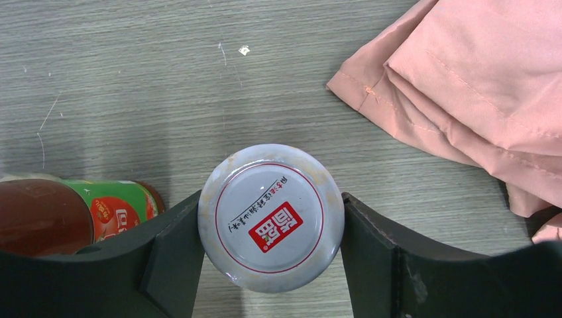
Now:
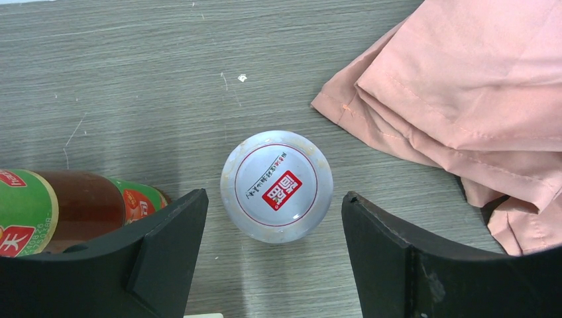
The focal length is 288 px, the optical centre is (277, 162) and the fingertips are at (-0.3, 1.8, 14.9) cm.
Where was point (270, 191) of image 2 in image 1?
[260, 226]
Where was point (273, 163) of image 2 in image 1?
[268, 190]
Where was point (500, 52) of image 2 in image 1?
out of view
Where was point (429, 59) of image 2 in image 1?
[488, 33]
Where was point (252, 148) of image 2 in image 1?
[243, 166]
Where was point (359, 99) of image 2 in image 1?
[387, 82]
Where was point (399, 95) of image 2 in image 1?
[442, 80]
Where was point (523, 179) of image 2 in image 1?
out of view
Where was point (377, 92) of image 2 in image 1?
[412, 75]
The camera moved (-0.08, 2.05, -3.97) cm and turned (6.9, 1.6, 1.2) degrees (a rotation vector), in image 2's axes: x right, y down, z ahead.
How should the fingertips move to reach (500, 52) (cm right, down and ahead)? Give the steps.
Match in image 1: out of view, so can't triangulate
Depth ≈ 20.1 cm
Right of the camera ≈ 15.8 cm
Down from the camera ≈ -7.8 cm
Offset = (right, down, depth) − fingertips = (15.8, -7.8, 20.1) − (-0.3, 1.8, 14.9) = (16.1, -9.6, 5.2) cm
Between the fingers? no
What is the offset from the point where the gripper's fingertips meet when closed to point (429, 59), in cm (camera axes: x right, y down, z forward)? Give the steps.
Match in image 1: (488, 33)
Lens distortion: small
Corrected for the turn = (488, 33) rotated by (-6.9, -1.6, -1.2) degrees = (465, 71)
Shift in x = 465 − 429 = 36 px
Pixels from centre = 465 − 277 = 188 px
Depth = (focal length × move right − pixels from centre × move ahead) / shift = (288 × (-0.08) − 188 × (-3.97)) / 36 = (-23.04 − (-746.36)) / 36 = 723.32 / 36 = 20.1 cm
Right of the camera ≈ 10.8 cm
Down from the camera ≈ -7.2 cm
Offset = (right, down, depth) − fingertips = (10.8, -7.2, 20.1) − (-0.3, 1.8, 14.9) = (11.1, -9.0, 5.2) cm
Between the fingers? no
